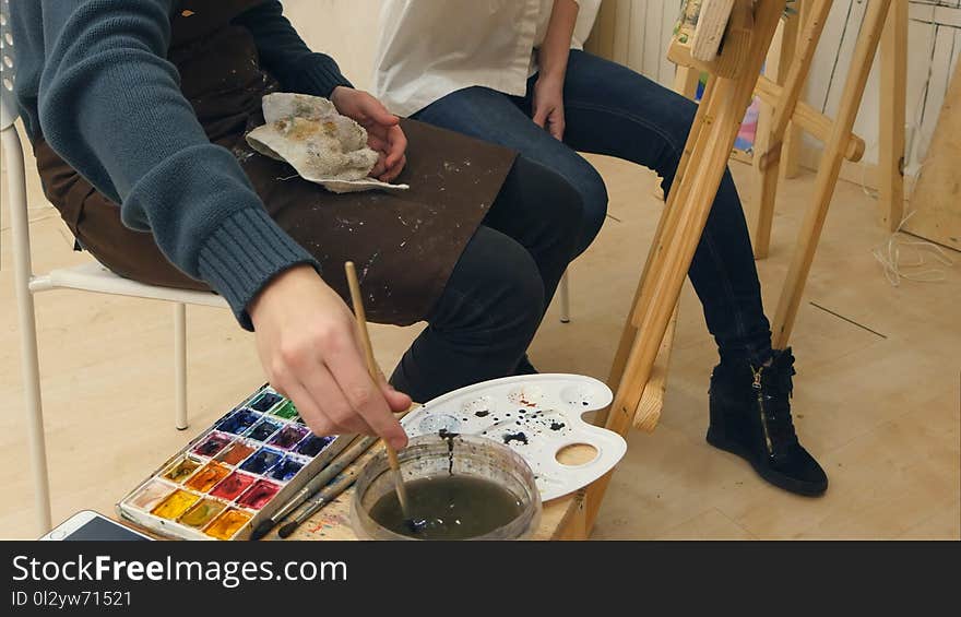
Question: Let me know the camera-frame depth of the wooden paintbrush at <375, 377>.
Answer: 0.922 m

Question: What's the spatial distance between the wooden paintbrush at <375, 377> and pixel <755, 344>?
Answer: 0.678 m

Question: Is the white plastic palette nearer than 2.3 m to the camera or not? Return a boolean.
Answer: true

